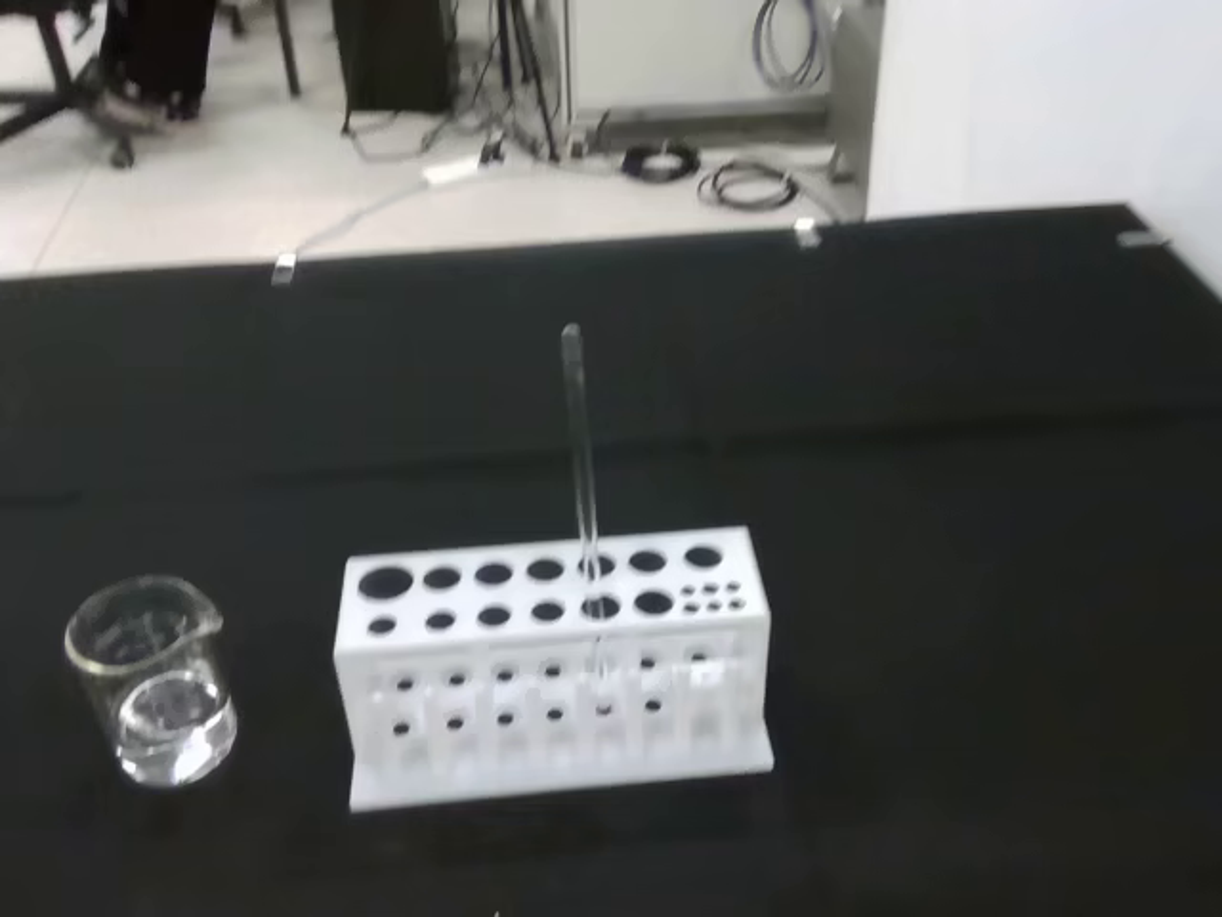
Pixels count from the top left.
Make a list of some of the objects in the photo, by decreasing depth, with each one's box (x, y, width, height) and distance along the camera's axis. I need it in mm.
- office chair: [0, 0, 136, 168], 3033 mm
- coiled black cable: [621, 141, 80, 42], 2984 mm
- coiled black cable: [752, 0, 73, 92], 2978 mm
- coiled black cable: [697, 160, 105, 52], 2898 mm
- glass beaker: [65, 575, 172, 212], 653 mm
- glass stirring rod: [561, 325, 44, 351], 543 mm

